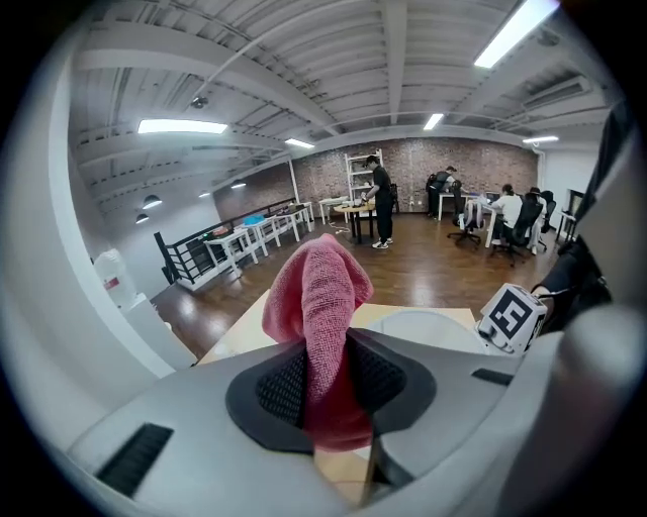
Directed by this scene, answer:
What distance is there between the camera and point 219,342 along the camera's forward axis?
537 mm

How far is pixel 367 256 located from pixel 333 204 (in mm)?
2883

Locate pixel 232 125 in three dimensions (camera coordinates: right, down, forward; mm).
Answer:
(-2097, -2853, 2451)

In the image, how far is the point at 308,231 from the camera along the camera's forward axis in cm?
445.7

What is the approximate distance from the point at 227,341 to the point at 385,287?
5.659ft

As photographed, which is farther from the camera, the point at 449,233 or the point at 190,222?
the point at 190,222

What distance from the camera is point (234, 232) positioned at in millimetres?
2828

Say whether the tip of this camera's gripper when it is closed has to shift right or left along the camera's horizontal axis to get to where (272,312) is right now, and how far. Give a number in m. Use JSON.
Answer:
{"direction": "left", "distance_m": 0.052}

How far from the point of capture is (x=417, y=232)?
3.07 metres

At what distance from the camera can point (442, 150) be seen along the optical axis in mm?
3269

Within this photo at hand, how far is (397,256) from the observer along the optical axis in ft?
7.76

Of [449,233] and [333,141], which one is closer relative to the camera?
[449,233]

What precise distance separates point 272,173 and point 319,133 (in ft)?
7.92

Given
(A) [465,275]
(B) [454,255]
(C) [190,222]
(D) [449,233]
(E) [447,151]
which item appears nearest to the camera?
(A) [465,275]

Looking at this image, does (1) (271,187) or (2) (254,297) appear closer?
(2) (254,297)

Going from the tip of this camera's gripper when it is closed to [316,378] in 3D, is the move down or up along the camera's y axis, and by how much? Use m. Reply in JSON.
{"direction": "down", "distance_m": 0.027}

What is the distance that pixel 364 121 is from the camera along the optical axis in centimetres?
337.2

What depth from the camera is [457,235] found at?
2577 millimetres

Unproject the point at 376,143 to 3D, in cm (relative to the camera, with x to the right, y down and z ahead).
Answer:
(155.1, -337.4, 395.2)

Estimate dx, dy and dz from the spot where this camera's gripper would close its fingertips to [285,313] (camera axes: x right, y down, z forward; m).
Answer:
(-0.040, -0.005, 0.004)

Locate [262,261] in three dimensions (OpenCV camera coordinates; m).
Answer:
(-1.440, 0.177, 3.277)

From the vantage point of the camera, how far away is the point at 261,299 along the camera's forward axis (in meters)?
0.79

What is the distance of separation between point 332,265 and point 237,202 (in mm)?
6853

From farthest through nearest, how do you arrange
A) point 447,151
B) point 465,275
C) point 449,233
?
point 447,151, point 449,233, point 465,275

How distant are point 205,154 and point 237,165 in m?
1.47

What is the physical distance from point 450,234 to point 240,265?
4.69 meters

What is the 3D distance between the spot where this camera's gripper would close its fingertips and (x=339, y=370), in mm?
34
